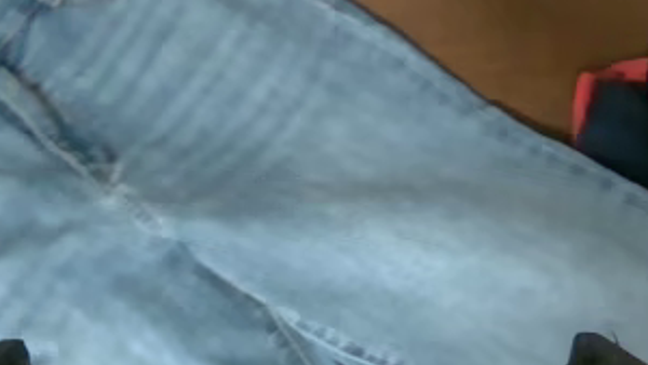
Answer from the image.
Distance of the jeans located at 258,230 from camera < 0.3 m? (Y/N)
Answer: N
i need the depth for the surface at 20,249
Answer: 0.453 m
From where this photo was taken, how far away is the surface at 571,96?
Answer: 0.490 m
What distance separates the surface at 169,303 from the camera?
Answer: 0.441 m
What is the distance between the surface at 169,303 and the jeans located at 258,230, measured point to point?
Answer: 0.072 m
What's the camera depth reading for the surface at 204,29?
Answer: 0.509 m
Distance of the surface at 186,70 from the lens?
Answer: 0.504 m
